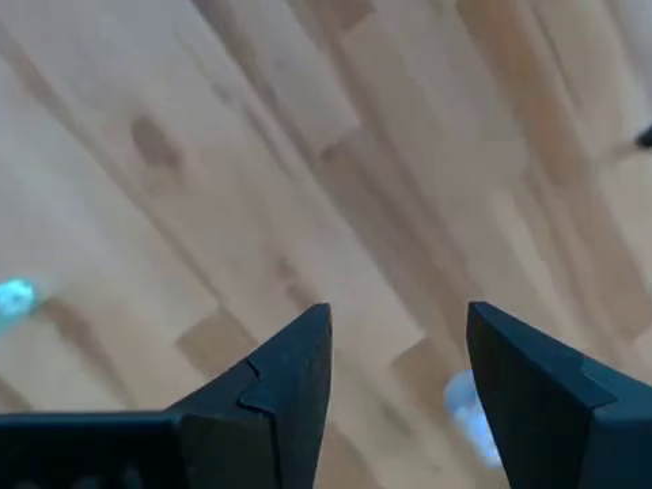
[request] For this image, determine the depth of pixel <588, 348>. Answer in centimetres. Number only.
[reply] 32.7
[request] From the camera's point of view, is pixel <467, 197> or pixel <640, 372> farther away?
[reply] pixel <640, 372>
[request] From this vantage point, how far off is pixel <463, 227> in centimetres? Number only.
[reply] 29.3
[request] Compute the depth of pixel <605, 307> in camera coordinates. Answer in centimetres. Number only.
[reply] 32.1
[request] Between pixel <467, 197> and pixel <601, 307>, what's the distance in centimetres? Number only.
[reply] 14.6
